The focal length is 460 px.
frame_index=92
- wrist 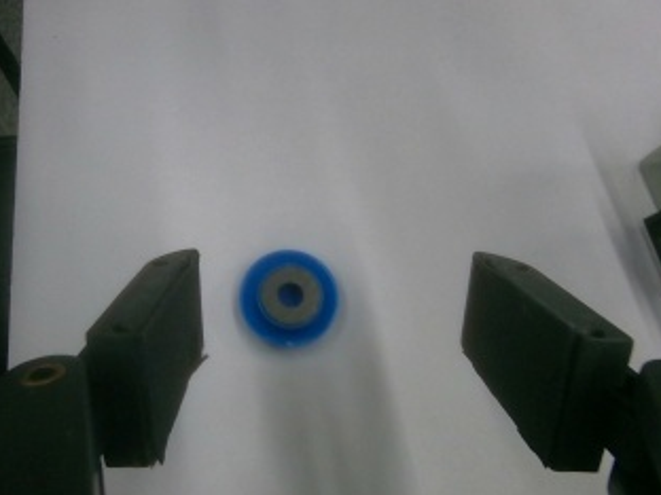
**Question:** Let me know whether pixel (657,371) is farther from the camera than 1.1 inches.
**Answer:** Yep

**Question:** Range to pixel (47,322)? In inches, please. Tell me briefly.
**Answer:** From where the picture was taken, pixel (47,322) is about 4.9 inches away.

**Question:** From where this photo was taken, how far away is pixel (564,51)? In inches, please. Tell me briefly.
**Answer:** Relative to the camera, pixel (564,51) sits at a depth of 7.5 inches.

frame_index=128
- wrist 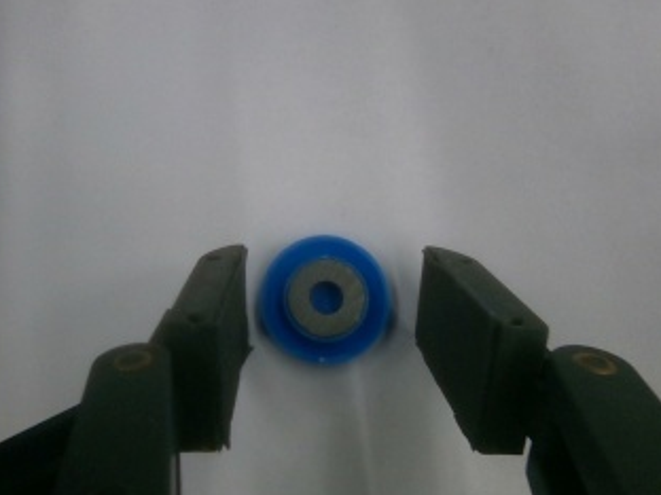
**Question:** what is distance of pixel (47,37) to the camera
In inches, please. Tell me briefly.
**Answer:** Along the camera's viewing axis, pixel (47,37) is 4.5 inches out.

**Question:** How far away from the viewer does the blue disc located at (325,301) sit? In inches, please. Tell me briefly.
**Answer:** The camera is separated from the blue disc located at (325,301) by 4.2 inches.

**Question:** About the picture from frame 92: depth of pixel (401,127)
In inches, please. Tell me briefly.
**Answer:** Pixel (401,127) is at a depth of 6.5 inches.

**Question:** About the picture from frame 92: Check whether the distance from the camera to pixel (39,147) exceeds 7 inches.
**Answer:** Nope

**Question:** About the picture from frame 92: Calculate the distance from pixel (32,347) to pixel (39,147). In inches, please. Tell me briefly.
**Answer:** Measured in 3D, the distance from pixel (32,347) to pixel (39,147) is 2.5 inches.

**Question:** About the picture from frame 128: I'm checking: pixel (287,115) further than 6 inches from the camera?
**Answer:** Nope

